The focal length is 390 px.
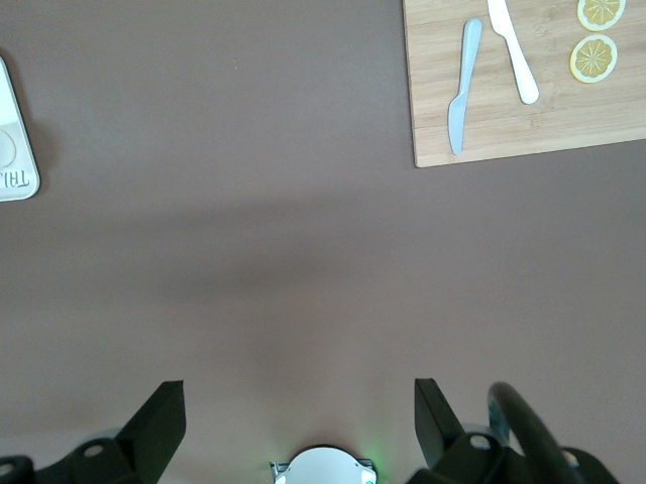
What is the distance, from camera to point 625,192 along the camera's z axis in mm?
565

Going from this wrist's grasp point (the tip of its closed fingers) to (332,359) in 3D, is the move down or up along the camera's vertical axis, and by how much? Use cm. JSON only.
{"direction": "down", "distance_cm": 13.5}

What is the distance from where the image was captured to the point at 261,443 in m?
0.705

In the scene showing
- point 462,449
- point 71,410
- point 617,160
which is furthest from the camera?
point 71,410

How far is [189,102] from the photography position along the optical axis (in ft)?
1.834

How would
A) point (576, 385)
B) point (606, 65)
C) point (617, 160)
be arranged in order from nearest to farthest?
point (606, 65), point (617, 160), point (576, 385)

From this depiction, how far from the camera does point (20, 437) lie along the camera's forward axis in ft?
2.373

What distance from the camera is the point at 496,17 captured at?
1.672ft

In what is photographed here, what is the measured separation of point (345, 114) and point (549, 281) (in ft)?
1.331

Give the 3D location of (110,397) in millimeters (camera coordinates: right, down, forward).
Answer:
(-385, 277, 694)

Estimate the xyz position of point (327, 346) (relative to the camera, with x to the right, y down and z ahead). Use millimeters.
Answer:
(4, 171, 649)

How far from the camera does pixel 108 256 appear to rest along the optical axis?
0.625 metres

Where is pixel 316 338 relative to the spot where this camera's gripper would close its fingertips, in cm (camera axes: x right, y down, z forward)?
(-0.4, 9.7, 48.2)

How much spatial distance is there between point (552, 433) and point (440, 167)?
1.669ft

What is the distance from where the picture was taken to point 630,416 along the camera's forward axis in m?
0.660

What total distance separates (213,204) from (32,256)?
12.56 inches

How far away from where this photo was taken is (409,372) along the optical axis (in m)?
0.656

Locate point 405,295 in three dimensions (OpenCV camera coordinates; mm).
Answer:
(127, 83, 621)

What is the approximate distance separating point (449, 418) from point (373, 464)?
27.14 inches

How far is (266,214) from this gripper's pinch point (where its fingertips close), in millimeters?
452

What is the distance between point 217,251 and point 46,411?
459 mm

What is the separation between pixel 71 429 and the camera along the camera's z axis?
0.715 metres

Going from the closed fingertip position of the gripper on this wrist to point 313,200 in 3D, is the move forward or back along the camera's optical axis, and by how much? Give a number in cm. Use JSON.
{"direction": "forward", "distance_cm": 42.4}

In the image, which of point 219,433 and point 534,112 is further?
point 219,433

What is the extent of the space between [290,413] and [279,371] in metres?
0.087

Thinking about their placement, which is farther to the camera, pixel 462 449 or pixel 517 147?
pixel 517 147

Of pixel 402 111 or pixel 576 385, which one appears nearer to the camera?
pixel 402 111
